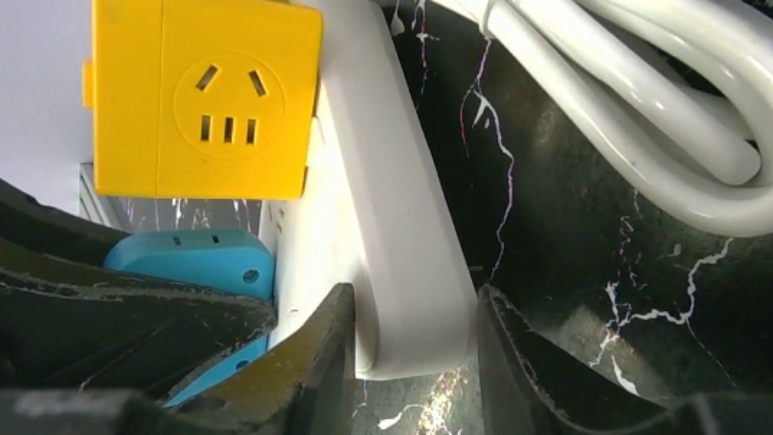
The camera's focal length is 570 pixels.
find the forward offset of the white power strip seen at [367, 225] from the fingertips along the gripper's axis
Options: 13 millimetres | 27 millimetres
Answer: 13 millimetres
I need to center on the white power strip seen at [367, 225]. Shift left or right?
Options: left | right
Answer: left
